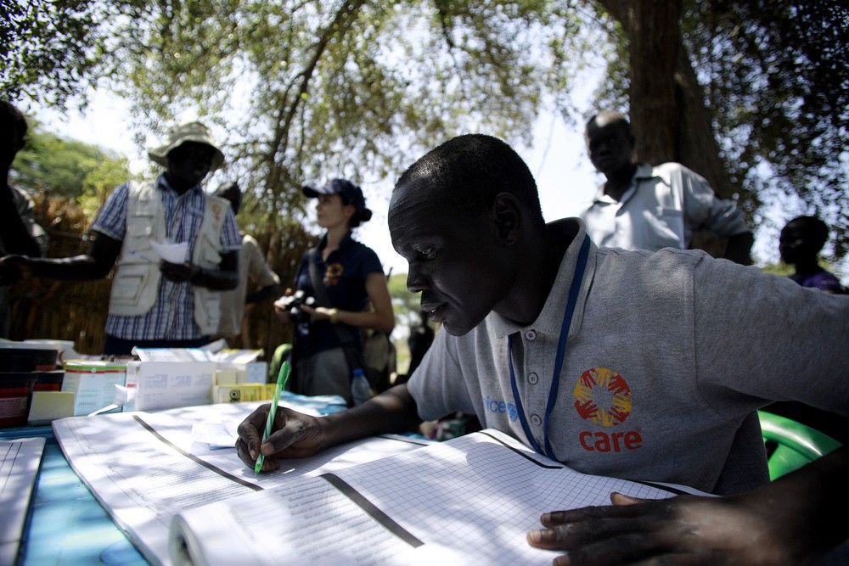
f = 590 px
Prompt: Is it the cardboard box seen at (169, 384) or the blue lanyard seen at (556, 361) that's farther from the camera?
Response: The cardboard box.

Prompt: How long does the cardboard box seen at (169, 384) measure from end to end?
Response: 158 mm.

